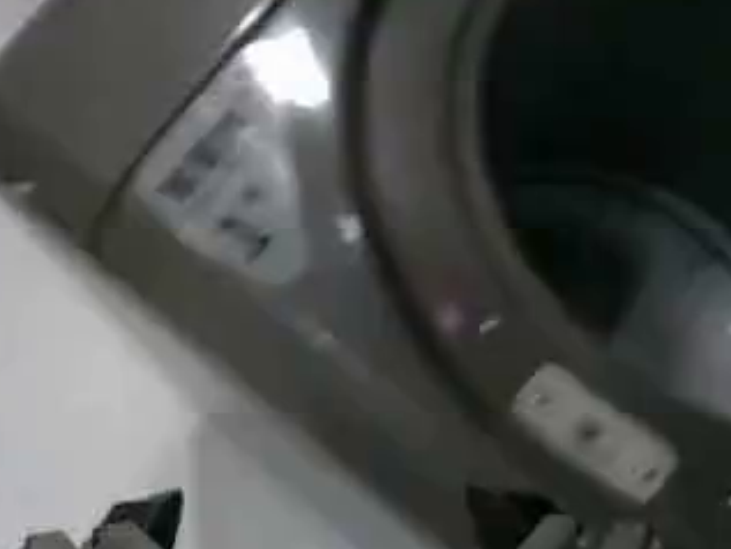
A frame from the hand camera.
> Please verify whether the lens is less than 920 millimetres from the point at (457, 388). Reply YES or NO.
YES
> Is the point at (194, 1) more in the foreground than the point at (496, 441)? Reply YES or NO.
NO
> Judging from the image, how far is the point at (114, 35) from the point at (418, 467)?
approximately 334 millimetres
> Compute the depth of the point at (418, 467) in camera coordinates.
approximately 411 millimetres
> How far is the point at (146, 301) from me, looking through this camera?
approximately 459 millimetres
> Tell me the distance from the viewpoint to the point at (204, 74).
approximately 481 millimetres
